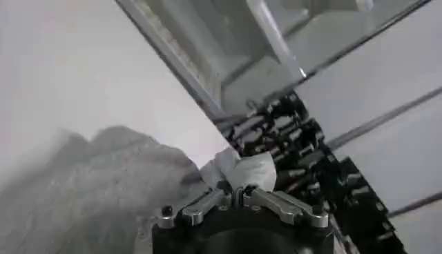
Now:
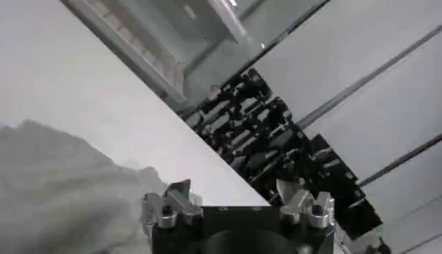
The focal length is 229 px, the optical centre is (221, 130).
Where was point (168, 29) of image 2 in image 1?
[211, 42]
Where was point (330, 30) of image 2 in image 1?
[373, 53]
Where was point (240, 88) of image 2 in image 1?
[275, 106]
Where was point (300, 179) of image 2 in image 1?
[325, 203]
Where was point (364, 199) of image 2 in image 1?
[392, 232]
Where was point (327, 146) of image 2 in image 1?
[357, 171]
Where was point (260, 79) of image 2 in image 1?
[297, 100]
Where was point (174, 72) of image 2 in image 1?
[213, 84]
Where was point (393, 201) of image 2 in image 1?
[425, 240]
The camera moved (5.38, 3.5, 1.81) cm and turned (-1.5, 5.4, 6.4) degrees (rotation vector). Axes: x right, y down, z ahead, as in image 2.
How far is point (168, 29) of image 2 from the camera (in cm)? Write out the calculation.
Match in image 1: (211, 42)
Lens distortion: small
With the camera's turn undone = (211, 42) rotated by (1.5, -5.4, -6.4) degrees = (179, 37)
Shift in x = 179 − 168 = 11 px
Pixels from centre = 179 − 221 = -42 px
Depth = (focal length × move right − pixels from centre × move ahead) / shift = (229 × 5.38 − (-42) × 1.81) / 11 = (1232.02 − (-76.02)) / 11 = 1308.04 / 11 = 118.9 cm
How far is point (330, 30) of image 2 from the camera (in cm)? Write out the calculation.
Match in image 1: (373, 53)
Lens distortion: small
With the camera's turn undone = (373, 53) rotated by (1.5, -5.4, -6.4) degrees = (336, 36)
Shift in x = 336 − 330 = 6 px, too small to triangulate
Estimated depth ≈ 157.7 cm
